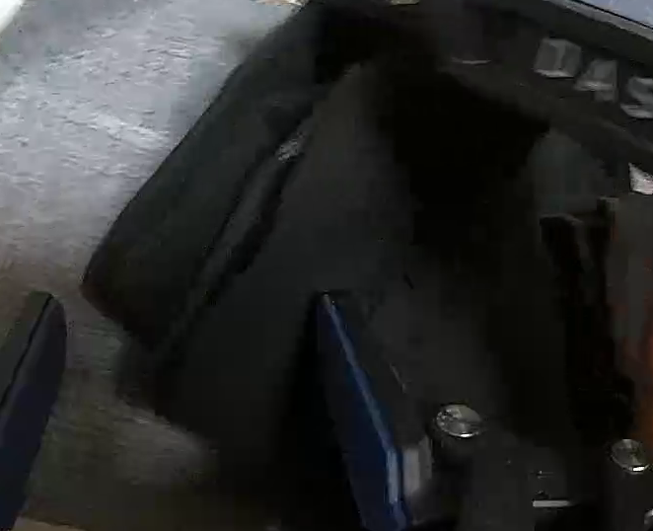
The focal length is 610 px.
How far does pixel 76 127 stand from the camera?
0.479ft

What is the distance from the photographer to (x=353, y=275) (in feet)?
0.464

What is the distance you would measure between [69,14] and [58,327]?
10.2 cm

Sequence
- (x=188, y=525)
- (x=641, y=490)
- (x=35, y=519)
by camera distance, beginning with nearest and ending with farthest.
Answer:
(x=641, y=490)
(x=35, y=519)
(x=188, y=525)

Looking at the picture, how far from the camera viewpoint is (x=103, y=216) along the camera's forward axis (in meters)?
0.142

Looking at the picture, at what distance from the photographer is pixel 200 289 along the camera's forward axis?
127mm

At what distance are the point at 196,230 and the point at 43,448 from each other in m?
0.058

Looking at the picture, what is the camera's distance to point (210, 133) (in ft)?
0.452

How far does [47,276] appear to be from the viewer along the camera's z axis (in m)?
0.128

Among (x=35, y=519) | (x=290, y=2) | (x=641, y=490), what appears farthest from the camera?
(x=290, y=2)

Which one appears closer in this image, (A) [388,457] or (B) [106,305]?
(A) [388,457]

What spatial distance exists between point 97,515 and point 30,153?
0.088m

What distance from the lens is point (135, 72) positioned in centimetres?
16.5

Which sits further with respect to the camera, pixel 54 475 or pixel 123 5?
pixel 123 5

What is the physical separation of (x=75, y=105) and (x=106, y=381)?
0.244 ft

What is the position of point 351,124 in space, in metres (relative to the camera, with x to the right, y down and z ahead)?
(0.006, -0.033, 0.141)

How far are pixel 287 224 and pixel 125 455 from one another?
0.204ft

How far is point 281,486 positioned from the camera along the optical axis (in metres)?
0.140

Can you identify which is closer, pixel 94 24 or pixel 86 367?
pixel 86 367

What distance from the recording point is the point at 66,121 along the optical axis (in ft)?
0.474

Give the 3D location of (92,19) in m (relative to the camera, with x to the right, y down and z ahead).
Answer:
(-0.069, -0.073, 0.162)

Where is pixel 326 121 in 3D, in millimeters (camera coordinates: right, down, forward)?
(0, -33, 139)

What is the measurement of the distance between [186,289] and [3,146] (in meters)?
0.058
